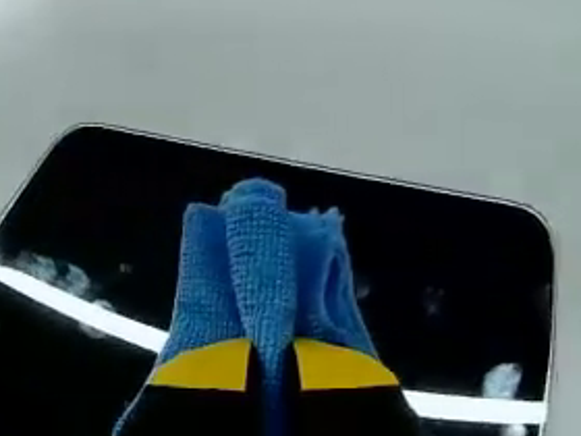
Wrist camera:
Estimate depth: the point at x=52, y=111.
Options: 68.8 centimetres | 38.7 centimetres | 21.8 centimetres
21.8 centimetres
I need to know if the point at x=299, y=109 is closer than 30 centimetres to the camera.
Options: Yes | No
Yes
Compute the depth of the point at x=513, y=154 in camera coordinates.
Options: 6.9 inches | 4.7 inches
6.9 inches
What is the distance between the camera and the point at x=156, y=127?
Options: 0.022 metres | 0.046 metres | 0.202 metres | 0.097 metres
0.202 metres
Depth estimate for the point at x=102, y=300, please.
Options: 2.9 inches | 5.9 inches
5.9 inches
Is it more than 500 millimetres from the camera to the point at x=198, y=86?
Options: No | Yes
No
